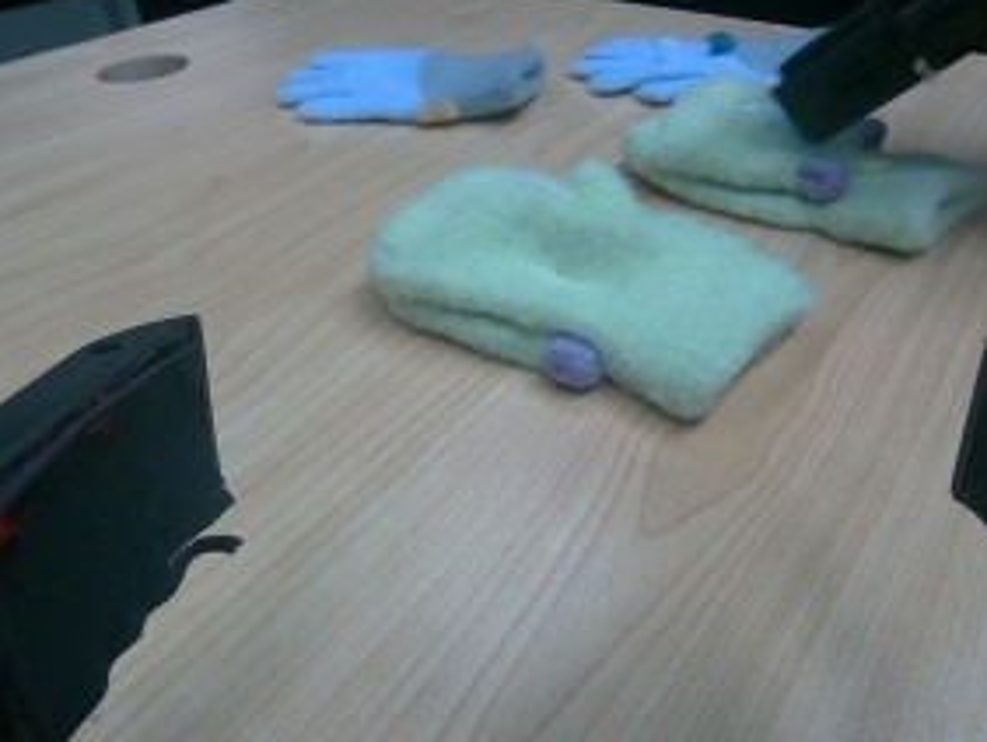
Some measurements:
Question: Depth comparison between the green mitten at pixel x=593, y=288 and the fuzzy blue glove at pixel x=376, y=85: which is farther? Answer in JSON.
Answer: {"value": "fuzzy blue glove"}

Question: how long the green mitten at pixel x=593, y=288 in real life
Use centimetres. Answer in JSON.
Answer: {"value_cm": 10.5}

